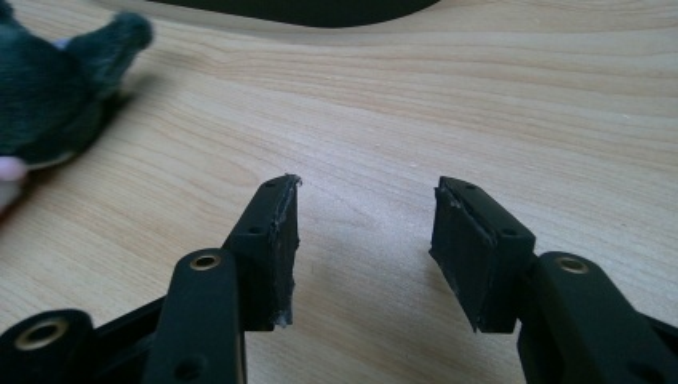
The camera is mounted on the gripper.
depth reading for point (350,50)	17.0 cm.
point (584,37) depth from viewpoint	15.2 cm.
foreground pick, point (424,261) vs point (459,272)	Point (459,272).
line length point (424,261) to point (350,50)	11.1 cm.
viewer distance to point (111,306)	12.0 cm.
